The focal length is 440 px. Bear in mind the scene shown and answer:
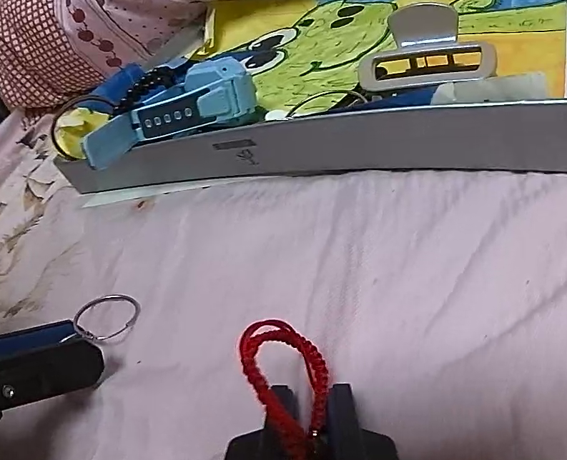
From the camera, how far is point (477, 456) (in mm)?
87

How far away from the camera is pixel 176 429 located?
0.130 m

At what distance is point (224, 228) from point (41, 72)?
451 mm

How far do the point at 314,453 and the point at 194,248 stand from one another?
12.0 cm

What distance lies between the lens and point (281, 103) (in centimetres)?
26.7

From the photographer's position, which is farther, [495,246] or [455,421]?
[495,246]

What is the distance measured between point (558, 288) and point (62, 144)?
328 mm

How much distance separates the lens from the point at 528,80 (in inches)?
4.88

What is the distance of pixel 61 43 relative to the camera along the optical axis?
0.432 m

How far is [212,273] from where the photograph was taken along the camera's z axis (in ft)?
0.586

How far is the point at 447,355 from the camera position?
110 mm

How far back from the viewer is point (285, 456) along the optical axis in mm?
85

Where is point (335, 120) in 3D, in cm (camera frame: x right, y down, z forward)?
(2.0, -4.3, 16.9)

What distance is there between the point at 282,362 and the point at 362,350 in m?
0.026

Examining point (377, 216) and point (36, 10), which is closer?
point (377, 216)

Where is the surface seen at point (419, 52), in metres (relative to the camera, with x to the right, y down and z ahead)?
(0.059, -0.081, 0.180)

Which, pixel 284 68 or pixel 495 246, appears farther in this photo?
pixel 284 68
